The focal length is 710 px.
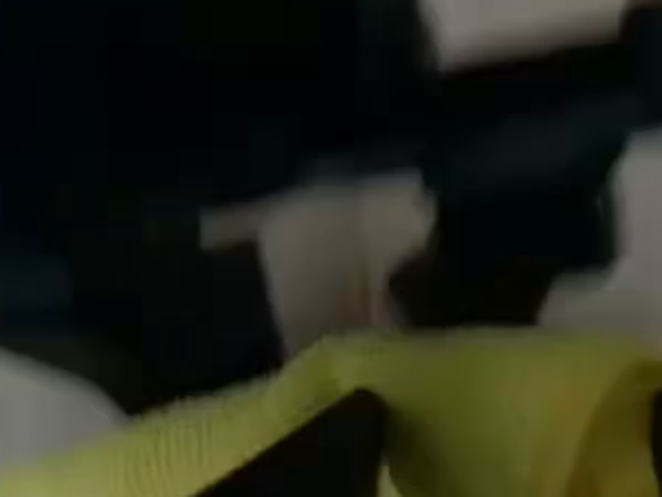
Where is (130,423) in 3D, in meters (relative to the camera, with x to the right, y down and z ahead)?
(-0.036, 0.033, 0.139)

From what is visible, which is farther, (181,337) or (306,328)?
(306,328)

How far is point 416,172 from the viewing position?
103mm

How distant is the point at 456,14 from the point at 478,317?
139 mm

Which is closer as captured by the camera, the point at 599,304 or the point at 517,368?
the point at 517,368

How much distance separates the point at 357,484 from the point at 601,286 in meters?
0.103

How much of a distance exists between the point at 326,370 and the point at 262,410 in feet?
0.056

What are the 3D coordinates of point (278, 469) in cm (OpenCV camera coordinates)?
(-0.5, 2.4, 7.7)

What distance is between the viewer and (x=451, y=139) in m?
0.098

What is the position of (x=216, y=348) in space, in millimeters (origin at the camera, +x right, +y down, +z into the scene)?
(-22, 20, 146)

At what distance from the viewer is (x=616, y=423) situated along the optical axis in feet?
0.328

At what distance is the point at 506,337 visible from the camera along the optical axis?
0.104 m

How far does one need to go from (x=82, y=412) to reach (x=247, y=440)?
73 mm

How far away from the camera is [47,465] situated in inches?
5.68

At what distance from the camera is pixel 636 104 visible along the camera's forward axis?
2.95 inches

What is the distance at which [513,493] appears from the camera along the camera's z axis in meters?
0.100

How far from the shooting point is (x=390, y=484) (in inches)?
4.79

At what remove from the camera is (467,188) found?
10.0cm

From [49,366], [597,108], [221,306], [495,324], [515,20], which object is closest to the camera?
[597,108]

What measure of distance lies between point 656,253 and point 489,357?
8.8cm

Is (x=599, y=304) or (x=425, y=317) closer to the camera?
(x=425, y=317)

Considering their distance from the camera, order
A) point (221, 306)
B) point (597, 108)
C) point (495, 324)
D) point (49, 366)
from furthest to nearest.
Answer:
point (221, 306) → point (49, 366) → point (495, 324) → point (597, 108)
